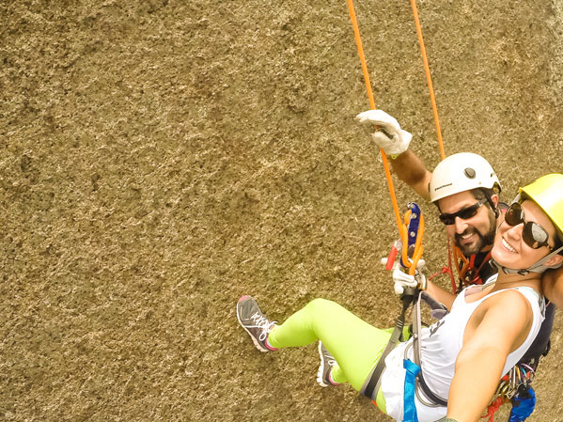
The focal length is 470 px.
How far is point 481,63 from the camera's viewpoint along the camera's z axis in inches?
215

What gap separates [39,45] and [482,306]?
3785mm

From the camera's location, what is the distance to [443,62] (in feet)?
17.1

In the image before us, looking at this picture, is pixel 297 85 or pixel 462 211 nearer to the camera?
pixel 462 211

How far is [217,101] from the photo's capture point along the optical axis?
4369mm

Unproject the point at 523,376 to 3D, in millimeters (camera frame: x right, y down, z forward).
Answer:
(1599, 1099, 2811)

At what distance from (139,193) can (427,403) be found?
283 cm

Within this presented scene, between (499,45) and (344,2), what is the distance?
7.57ft

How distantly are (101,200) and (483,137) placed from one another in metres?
4.16

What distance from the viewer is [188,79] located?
4.31 meters

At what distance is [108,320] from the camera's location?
4221 mm

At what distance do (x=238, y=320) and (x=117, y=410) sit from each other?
3.83 ft

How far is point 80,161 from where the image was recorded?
414 centimetres

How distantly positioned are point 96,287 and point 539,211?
3.46m

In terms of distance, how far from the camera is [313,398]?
4.67 meters

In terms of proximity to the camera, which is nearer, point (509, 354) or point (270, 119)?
point (509, 354)

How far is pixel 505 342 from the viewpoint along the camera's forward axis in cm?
229

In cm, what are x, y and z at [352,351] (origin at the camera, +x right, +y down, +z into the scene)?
(55, 103, 338)

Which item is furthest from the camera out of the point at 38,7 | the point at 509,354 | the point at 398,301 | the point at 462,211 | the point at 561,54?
the point at 561,54

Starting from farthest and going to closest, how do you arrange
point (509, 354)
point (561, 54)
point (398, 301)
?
1. point (561, 54)
2. point (398, 301)
3. point (509, 354)

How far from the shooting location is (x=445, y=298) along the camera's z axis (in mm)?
3608

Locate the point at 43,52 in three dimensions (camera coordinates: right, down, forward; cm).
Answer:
(-174, -122, 406)
